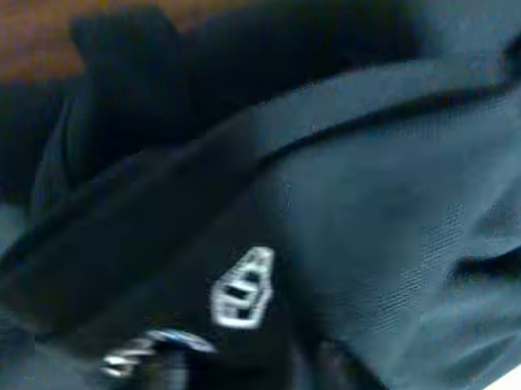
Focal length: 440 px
How big is the sideways gap from the hand to the fabric at pixel [465, 221], and which way in inches? Reply in plain English.
With respect to the gripper tips, the lateral displacement of the fabric at pixel [465, 221] is 2.5 inches to the right.
How far forward of the tool tip is the fabric at pixel [465, 221], along the tool axis in inches? Reply in plain English.
The forward offset of the fabric at pixel [465, 221] from the gripper's fingertips along the gripper's pointing direction is 1.7 inches.
Need the vertical delta between the gripper's pointing axis and the fabric at pixel [465, 221] in tool coordinates. I need it in inches. Reply in plain English.
Measured in the wrist cam image, the fabric at pixel [465, 221]'s vertical distance from the end effector's aim line is 0.5 inches up.
